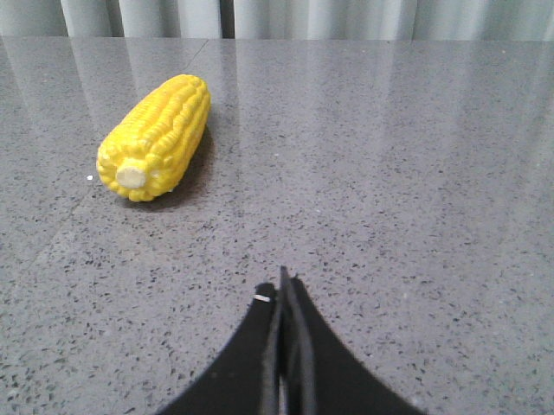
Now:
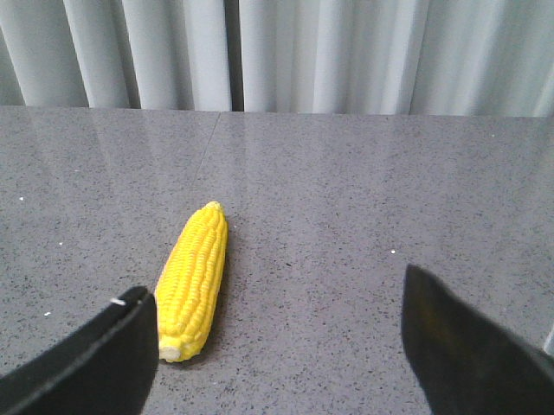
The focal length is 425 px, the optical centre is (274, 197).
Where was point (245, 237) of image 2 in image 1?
[232, 118]
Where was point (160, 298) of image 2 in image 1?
[123, 125]
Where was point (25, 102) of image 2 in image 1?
[2, 33]
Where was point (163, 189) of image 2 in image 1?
[140, 86]
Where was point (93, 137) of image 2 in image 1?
[68, 53]
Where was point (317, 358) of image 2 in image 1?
[316, 202]
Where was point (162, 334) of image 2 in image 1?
[123, 155]
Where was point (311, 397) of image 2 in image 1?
[309, 232]
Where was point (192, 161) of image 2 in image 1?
[175, 68]
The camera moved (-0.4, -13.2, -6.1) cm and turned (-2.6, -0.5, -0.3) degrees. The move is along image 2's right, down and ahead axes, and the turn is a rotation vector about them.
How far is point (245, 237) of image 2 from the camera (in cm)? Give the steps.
In image 1: (232, 118)
Lens distortion: small
With the camera's turn undone = (232, 118) rotated by (2.6, 0.5, 0.3) degrees = (236, 98)
Parallax in y = 98 - 237 = -139 px
Pixels from centre = 98 - 197 = -99 px
Depth = (focal length * move down - pixels from centre * move ahead) / parallax = (425 * (-13.2) - (-99) * (-6.1)) / (-139) = (-5610 - 603.9) / (-139) = -6213.9 / (-139) = 44.7 cm
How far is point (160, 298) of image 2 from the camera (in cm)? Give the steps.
In image 1: (123, 125)
Lens distortion: small
With the camera's turn undone = (123, 125) rotated by (2.6, 0.5, 0.3) degrees = (126, 104)
Parallax in y = 104 - 298 = -194 px
Pixels from centre = 104 - 197 = -93 px
Depth = (focal length * move down - pixels from centre * move ahead) / parallax = (425 * (-13.2) - (-93) * (-6.1)) / (-194) = (-5610 - 567.3) / (-194) = -6177.3 / (-194) = 31.8 cm
